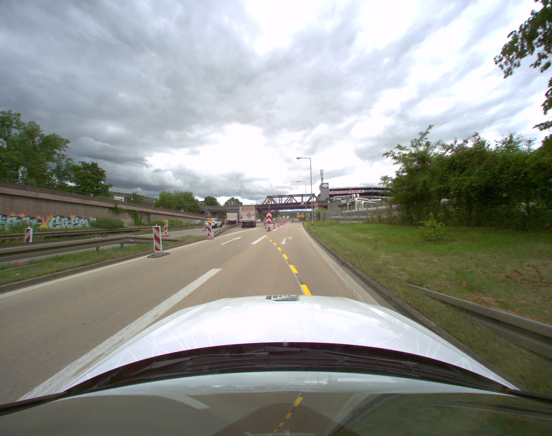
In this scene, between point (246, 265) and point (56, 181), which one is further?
point (56, 181)

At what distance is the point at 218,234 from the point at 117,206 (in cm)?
2519

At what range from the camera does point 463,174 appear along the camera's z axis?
33.7 feet

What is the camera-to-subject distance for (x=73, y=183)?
3727cm

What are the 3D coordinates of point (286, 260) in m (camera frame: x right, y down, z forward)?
(0.25, 1.55, 7.39)

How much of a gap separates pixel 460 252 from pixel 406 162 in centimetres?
1024

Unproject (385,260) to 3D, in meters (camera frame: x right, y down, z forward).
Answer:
(2.97, 1.21, 5.80)

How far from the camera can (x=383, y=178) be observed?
15872 mm

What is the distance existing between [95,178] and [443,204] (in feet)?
177

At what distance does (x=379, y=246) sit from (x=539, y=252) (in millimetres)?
4301

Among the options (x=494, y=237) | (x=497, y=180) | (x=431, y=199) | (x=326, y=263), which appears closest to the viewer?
(x=326, y=263)

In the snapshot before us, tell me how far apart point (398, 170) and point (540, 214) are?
7290 millimetres

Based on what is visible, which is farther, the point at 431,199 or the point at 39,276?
the point at 431,199

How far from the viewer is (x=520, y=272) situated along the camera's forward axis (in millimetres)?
4333

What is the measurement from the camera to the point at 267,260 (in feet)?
24.6

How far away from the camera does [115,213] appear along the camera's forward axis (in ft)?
111

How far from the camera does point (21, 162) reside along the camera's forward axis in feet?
111

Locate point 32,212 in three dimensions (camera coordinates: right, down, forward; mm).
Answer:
(-27779, -522, 23212)

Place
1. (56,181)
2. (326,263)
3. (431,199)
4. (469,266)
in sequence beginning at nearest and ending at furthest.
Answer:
(469,266) < (326,263) < (431,199) < (56,181)

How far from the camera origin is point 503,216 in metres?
9.44

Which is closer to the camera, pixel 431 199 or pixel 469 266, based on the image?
pixel 469 266

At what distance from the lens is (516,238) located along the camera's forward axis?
754 centimetres

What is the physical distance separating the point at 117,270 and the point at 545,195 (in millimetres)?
15295
